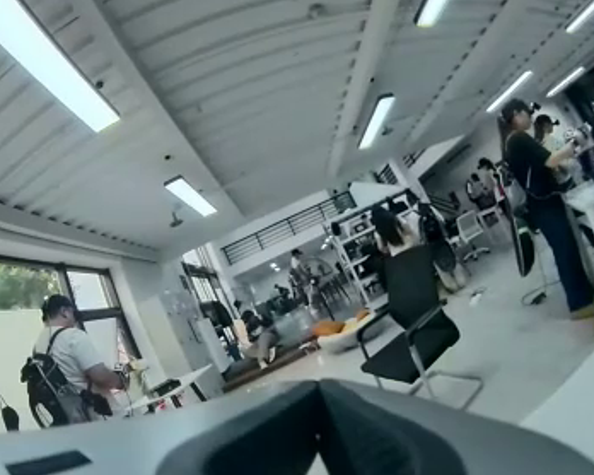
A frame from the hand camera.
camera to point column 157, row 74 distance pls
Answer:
1.70 meters.
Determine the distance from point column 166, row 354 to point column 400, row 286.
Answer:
3.40 meters.
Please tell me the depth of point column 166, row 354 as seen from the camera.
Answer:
3.37 meters.
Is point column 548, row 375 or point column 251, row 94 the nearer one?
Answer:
Point column 548, row 375.
